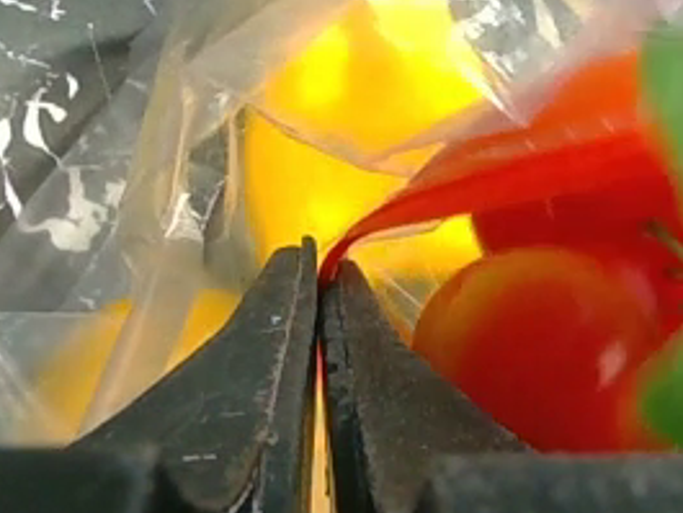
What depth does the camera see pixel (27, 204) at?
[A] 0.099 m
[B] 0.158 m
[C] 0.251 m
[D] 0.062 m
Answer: C
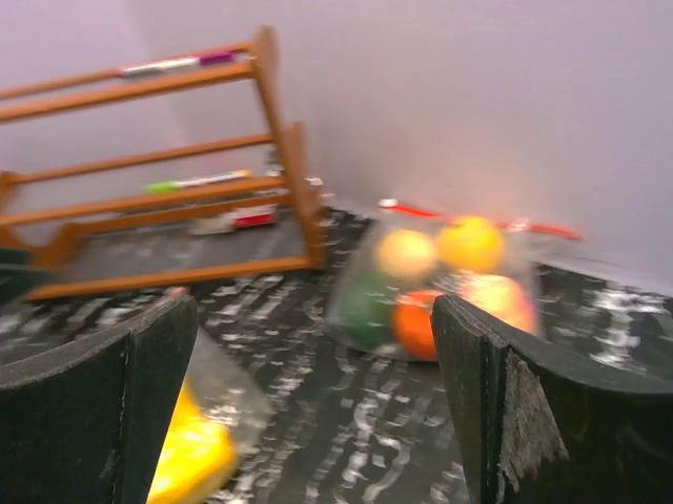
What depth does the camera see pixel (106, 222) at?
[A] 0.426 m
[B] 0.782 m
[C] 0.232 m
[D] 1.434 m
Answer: B
